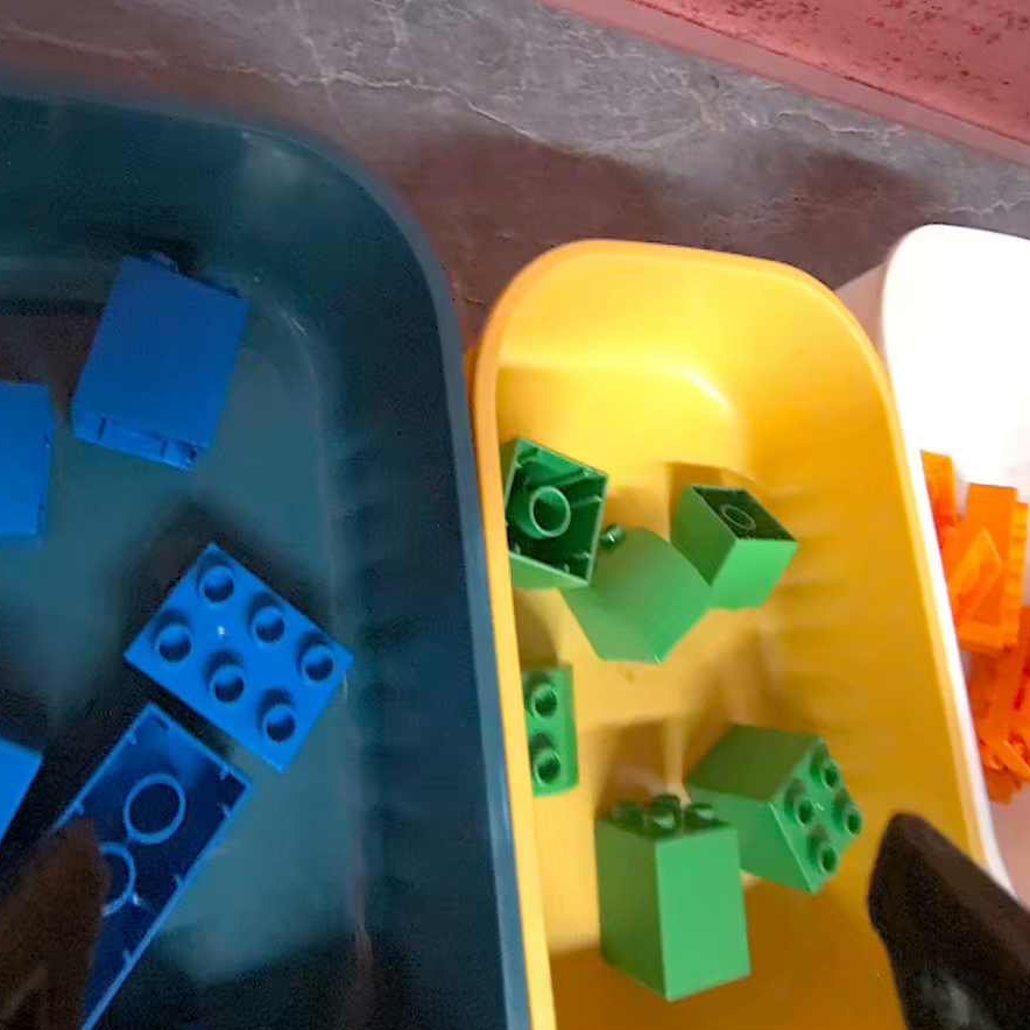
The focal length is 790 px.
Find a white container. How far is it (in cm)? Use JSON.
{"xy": [980, 315], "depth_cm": 37.5}
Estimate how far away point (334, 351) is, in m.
0.24
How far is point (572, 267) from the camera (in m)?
0.22
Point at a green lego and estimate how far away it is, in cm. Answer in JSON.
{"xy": [670, 868], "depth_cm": 22.9}
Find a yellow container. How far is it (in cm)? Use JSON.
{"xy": [677, 364], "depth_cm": 30.3}
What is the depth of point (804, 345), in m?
0.28
